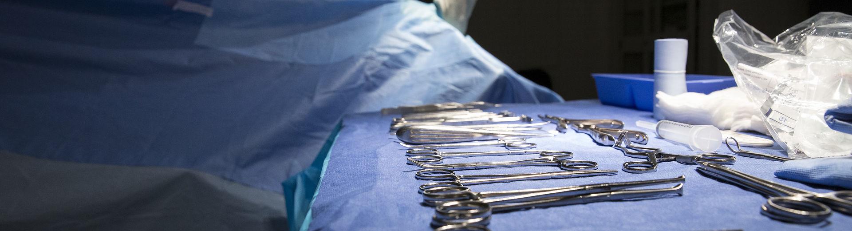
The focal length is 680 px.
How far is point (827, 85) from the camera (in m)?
0.69
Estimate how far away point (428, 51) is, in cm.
145.6
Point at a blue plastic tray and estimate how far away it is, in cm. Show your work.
Pixel: (644, 89)
Endpoints: (598, 92), (736, 84)
Apparent span = √((736 - 598)² + (92 - 84)²) = 138 px
Physical span ≈ 24.0 cm
Distance = focal length · physical span / apparent span = 680 · 24.0 / 138 = 118.3 cm
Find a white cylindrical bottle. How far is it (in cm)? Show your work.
Pixel: (669, 68)
Endpoints: (662, 118), (673, 38)
Apparent span = √((673 - 662)² + (118 - 38)²) = 81 px
Physical span ≈ 11.8 cm
Distance = focal length · physical span / apparent span = 680 · 11.8 / 81 = 99.1 cm
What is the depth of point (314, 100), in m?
1.31
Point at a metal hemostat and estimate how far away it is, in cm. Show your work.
Pixel: (496, 177)
Endpoints: (416, 177), (617, 172)
Apparent span = √((617 - 416)² + (177 - 172)²) = 201 px
Physical span ≈ 18.9 cm
Distance = focal length · physical span / apparent span = 680 · 18.9 / 201 = 63.9 cm
